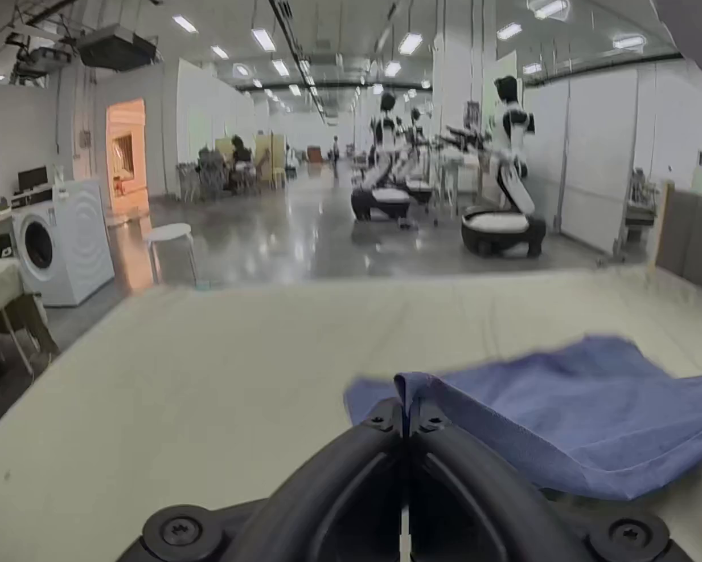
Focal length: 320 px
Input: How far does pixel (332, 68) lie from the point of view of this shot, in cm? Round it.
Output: Looks like 752 centimetres.
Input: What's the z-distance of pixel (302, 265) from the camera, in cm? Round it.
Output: Roughly 268 centimetres.
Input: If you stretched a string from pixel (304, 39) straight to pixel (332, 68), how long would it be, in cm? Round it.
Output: Around 115 centimetres, point to point.
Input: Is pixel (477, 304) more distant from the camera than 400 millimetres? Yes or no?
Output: Yes
